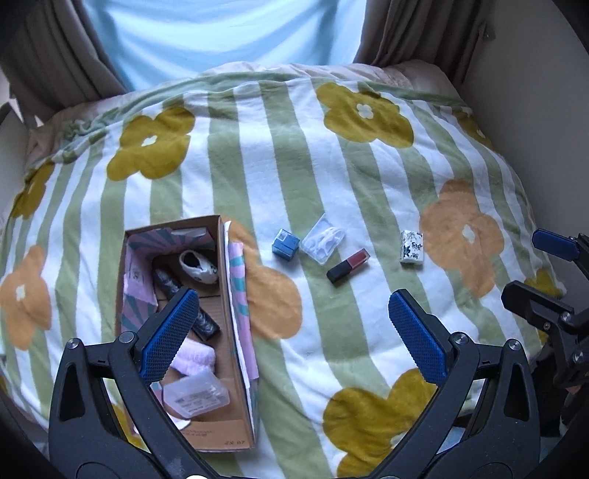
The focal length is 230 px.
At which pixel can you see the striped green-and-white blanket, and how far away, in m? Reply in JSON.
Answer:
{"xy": [331, 165], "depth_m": 0.452}

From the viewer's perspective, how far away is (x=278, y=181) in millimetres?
443

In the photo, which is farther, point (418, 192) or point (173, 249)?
point (418, 192)

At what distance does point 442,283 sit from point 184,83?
83.8cm

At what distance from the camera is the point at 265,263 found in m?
0.386

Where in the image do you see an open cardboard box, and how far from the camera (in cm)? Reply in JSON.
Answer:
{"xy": [235, 324], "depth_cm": 24.5}

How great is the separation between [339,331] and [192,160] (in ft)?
1.419

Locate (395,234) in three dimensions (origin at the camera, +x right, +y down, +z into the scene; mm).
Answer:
(201, 15, 426)

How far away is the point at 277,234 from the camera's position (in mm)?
411

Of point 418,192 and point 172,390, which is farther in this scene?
point 418,192

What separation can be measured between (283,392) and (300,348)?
3.13 inches

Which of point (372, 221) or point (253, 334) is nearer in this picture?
point (253, 334)

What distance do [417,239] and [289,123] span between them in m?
0.388

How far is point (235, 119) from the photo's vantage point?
0.506 meters

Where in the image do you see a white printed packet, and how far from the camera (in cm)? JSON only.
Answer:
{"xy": [412, 247], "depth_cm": 39.8}

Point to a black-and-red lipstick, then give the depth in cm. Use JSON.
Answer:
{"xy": [348, 265], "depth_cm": 37.8}

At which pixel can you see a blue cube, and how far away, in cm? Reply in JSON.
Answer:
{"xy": [285, 244], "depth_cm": 37.3}

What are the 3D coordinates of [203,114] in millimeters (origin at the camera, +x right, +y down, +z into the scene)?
(-237, -291, 501)

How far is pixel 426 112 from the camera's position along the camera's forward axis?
54.7cm

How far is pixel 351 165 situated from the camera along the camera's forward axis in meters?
0.454

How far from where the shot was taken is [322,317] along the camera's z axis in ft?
1.143

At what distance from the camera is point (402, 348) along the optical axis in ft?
1.059

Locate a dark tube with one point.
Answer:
(202, 320)
